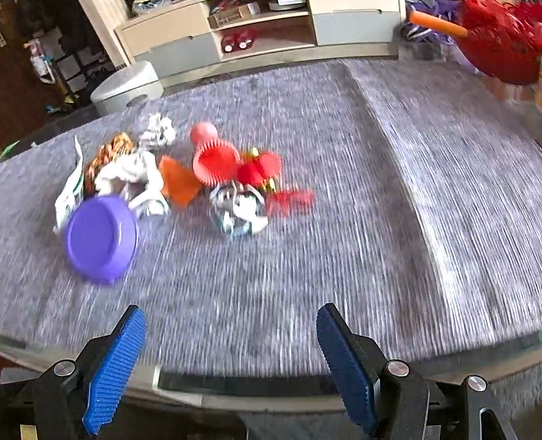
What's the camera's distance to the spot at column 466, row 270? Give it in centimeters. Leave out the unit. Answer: 16.4
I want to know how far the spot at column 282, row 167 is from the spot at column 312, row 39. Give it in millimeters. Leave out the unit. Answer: 1434
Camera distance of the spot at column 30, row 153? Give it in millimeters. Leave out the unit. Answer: 452
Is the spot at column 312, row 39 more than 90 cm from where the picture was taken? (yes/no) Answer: Yes.
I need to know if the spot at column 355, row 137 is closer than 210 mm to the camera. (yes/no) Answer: No.
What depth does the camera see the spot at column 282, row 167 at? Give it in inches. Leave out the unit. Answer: 10.2
